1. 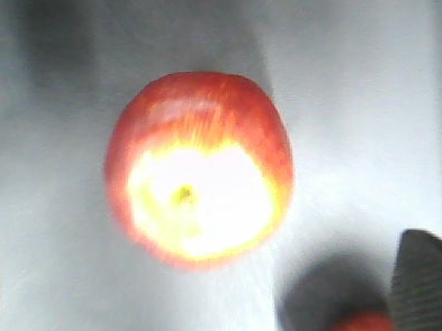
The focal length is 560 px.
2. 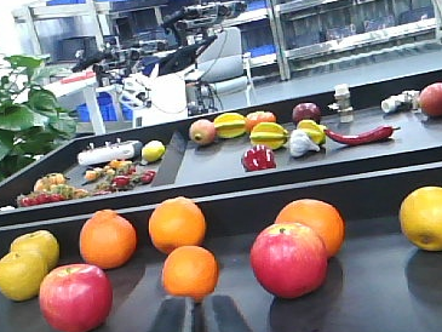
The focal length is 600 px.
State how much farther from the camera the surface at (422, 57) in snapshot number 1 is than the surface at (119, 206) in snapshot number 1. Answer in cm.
Approximately 5.2 cm.

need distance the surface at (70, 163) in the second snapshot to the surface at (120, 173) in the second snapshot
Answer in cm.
Approximately 40.2 cm.

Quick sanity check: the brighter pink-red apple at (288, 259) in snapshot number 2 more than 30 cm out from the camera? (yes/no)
Yes.

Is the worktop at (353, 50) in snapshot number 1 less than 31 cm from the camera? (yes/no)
Yes.

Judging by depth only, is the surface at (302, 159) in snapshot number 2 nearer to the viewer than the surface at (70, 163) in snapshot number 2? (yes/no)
Yes.

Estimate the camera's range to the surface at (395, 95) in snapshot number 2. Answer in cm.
Approximately 164.0 cm.

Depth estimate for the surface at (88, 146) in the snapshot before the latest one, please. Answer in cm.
Approximately 25.1 cm.

